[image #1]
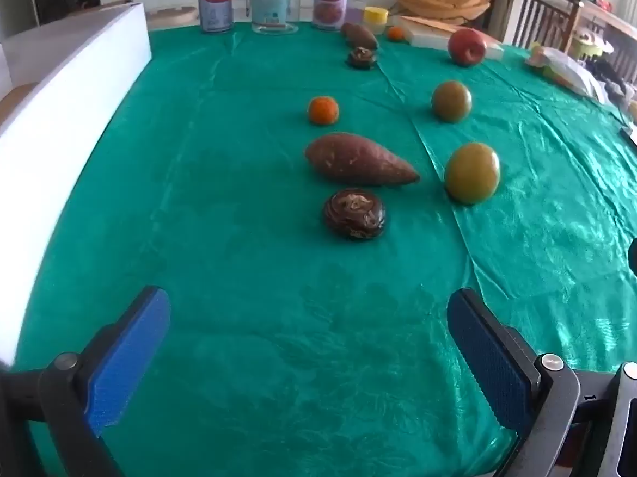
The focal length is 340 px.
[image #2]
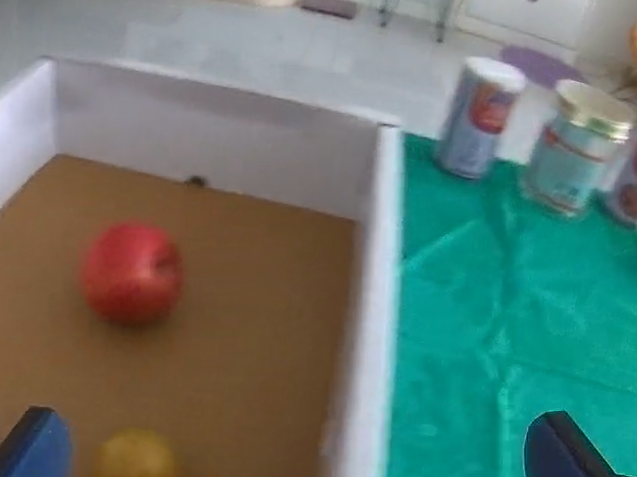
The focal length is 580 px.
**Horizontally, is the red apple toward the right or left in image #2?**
left

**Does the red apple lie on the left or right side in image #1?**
right

